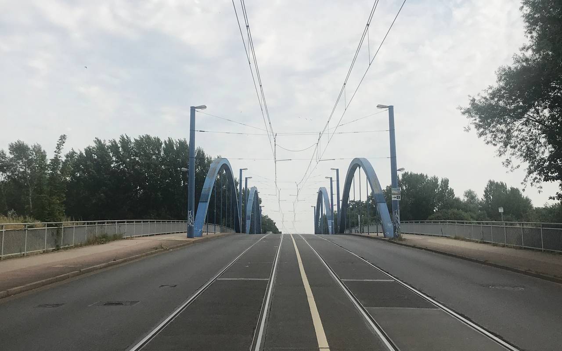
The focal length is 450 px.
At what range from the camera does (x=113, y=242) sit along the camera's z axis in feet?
80.3

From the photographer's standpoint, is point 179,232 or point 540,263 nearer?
point 540,263

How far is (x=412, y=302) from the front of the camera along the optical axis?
8555mm

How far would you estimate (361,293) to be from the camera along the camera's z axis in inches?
378

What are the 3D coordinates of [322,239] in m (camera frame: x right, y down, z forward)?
(3.30, 5.07, 35.81)

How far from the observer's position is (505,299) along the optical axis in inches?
350

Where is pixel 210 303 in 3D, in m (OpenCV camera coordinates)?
(-1.32, 2.39, 8.41)

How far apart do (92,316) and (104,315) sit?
187 mm

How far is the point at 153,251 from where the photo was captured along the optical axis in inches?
764

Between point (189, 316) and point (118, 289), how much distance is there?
11.5 ft

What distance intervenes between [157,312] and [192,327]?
134cm

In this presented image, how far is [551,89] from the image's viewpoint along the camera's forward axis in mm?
19594

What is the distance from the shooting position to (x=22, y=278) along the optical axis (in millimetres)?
10969

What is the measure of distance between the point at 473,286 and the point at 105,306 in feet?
26.3

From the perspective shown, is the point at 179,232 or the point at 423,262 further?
the point at 179,232

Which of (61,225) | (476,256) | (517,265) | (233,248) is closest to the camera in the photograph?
(517,265)

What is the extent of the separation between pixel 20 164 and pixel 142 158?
62.6 ft

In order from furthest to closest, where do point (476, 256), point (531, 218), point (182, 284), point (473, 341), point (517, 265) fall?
point (531, 218)
point (476, 256)
point (517, 265)
point (182, 284)
point (473, 341)

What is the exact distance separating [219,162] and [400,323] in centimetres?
3932

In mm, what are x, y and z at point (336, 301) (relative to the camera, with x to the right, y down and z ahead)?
(1062, 2402, 8609)

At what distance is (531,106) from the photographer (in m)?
20.8

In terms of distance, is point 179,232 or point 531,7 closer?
point 531,7

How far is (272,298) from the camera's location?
29.0ft
